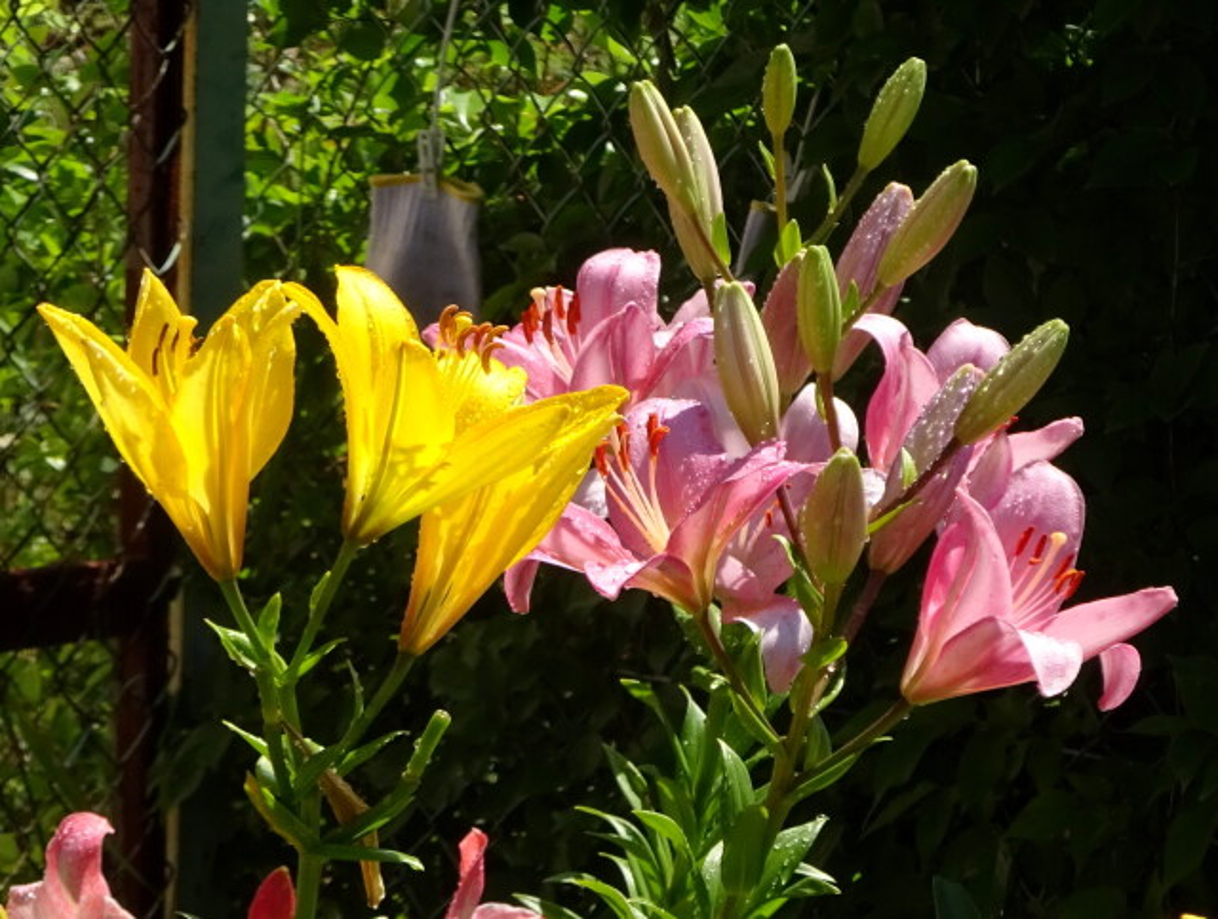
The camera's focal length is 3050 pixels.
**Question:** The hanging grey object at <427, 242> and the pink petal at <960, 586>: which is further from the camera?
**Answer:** hanging grey object

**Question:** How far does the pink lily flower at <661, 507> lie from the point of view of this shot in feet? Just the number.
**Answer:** 4

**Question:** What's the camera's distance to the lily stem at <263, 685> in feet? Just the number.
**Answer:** 3

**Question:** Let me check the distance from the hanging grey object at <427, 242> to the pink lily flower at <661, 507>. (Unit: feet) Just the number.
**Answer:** 4

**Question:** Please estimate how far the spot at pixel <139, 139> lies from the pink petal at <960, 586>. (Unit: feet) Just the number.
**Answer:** 6

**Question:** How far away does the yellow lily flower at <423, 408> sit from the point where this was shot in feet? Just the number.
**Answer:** 3

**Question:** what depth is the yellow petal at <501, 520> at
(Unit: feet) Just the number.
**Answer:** 3

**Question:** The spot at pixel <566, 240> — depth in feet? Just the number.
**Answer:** 9

